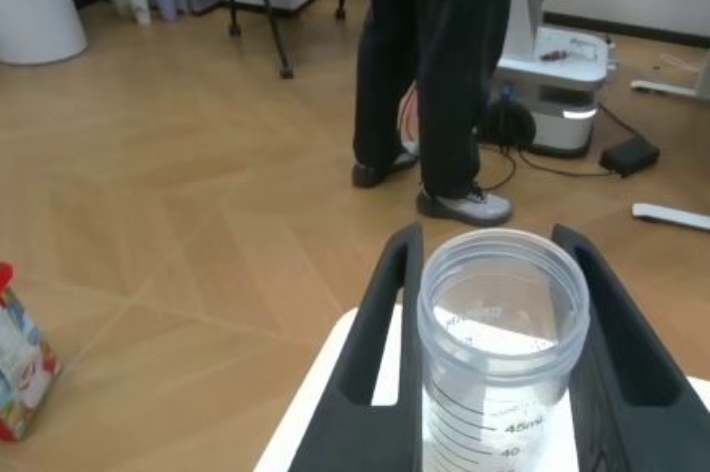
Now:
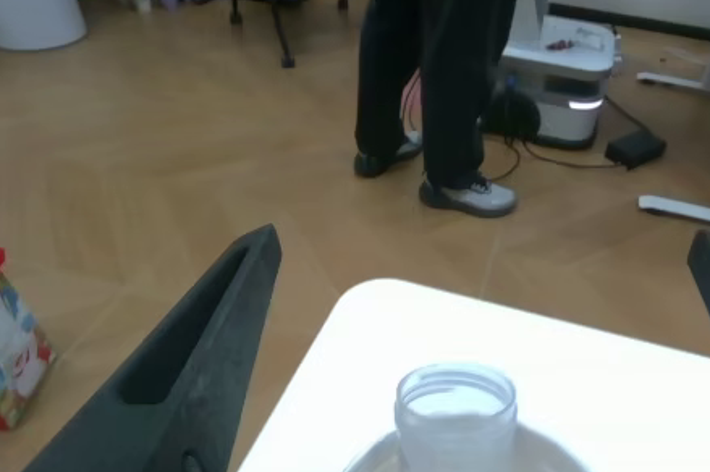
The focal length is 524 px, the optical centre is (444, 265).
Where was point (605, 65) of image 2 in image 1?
[599, 75]
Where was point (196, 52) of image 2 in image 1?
[195, 64]
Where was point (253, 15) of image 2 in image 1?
[251, 26]
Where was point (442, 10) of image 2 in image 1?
[437, 26]
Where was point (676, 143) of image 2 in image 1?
[670, 150]
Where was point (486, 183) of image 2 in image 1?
[481, 193]
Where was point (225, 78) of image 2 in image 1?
[224, 89]
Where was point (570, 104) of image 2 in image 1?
[564, 113]
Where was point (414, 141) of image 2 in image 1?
[411, 151]
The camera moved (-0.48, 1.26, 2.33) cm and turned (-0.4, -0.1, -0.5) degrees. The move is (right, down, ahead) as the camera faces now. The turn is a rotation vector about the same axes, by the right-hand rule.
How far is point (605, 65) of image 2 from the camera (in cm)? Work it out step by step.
Match in image 1: (599, 75)
Lens distortion: small
With the camera's turn undone = (599, 75) rotated by (0.4, 0.1, 0.5) degrees = (602, 72)
Disparity in y = 72 - 65 = 7 px, too small to triangulate
Depth by eye ≈ 161.0 cm
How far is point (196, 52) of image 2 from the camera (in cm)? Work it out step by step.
Match in image 1: (195, 64)
Lens distortion: small
With the camera's turn undone = (195, 64) rotated by (0.4, 0.1, 0.5) degrees = (197, 58)
Disparity in y = 58 - 52 = 6 px, too small to triangulate
Depth by eye ≈ 212.5 cm
